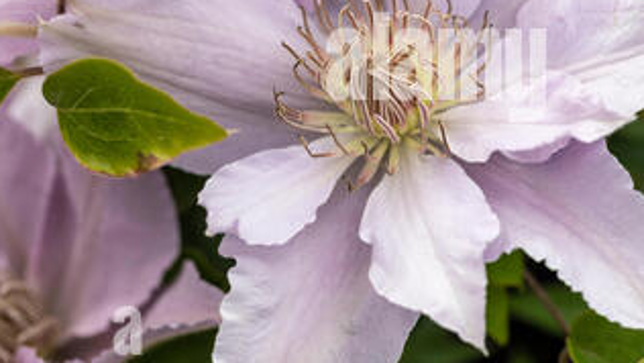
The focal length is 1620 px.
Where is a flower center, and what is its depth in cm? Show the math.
Location: (384, 74)
Opposite edges: (278, 109), (488, 35)
Apparent size = sqrt((488 - 278)^2 + (109 - 35)^2) = 223 px
Real size ≈ 4.5 cm
Distance from the camera = focal length * real size / apparent size = 1620 * 4.5 / 223 = 32.7 cm
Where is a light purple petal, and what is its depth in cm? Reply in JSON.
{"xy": [194, 35], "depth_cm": 31.8}
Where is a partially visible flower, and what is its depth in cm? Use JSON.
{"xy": [396, 129], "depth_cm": 32.7}
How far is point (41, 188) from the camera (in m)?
0.39
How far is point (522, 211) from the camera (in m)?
0.31
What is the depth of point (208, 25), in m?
0.32
